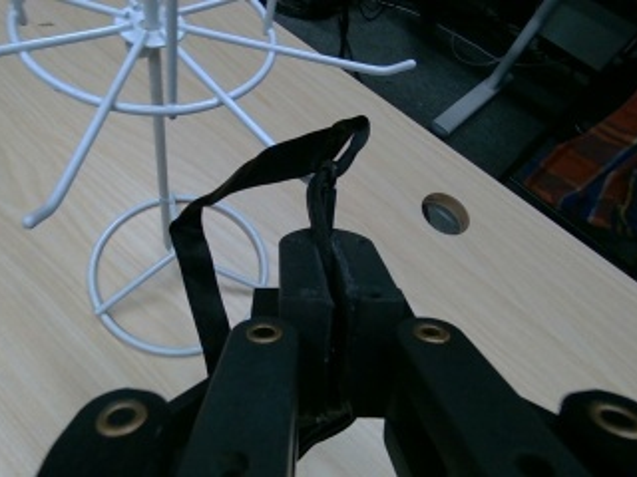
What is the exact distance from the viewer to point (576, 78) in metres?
1.80

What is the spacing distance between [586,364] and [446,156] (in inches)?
9.26

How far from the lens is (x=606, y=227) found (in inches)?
39.78

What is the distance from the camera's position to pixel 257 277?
347 millimetres

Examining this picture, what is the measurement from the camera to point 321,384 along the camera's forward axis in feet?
0.26

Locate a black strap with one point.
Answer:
(261, 179)

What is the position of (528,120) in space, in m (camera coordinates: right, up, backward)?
(0.746, 0.423, -1.603)

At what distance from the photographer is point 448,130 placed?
1444mm

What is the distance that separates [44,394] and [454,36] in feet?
6.17

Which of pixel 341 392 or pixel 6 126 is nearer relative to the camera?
pixel 341 392

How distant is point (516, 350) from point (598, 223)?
80.0 centimetres

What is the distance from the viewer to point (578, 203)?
103.0cm

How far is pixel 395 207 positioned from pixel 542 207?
854 millimetres

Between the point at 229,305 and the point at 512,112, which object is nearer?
the point at 229,305

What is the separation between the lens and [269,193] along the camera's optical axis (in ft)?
1.29

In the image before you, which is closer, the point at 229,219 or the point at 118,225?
the point at 118,225

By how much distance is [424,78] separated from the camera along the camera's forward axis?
1.59 metres

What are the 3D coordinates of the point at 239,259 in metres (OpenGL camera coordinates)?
(-0.065, -0.017, -0.350)
